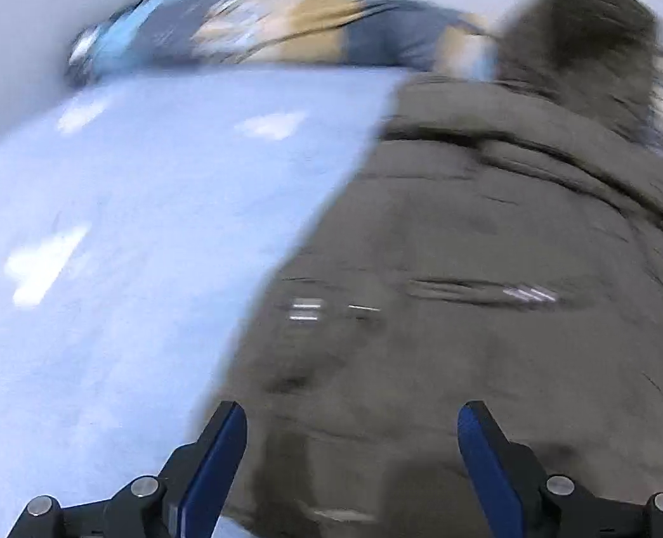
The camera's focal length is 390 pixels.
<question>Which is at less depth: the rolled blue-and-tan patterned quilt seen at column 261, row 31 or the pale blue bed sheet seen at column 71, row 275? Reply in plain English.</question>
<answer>The pale blue bed sheet, by the look of it.</answer>
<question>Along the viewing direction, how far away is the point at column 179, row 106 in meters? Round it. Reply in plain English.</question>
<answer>I'd estimate 0.48 meters.</answer>
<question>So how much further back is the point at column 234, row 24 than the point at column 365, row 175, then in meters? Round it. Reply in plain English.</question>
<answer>by 0.35 meters</answer>
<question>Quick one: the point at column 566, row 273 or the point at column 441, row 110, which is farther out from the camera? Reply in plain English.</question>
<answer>The point at column 441, row 110 lies farther out.</answer>
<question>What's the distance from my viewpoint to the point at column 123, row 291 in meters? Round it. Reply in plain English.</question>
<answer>Approximately 0.23 meters.</answer>
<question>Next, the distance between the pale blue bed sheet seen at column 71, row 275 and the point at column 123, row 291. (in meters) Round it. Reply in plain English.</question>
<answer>About 0.06 meters.</answer>
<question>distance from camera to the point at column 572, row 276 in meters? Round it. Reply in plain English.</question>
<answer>That's 0.20 meters.</answer>
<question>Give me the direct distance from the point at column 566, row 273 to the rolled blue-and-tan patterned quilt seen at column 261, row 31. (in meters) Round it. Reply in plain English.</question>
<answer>I get 0.65 meters.</answer>
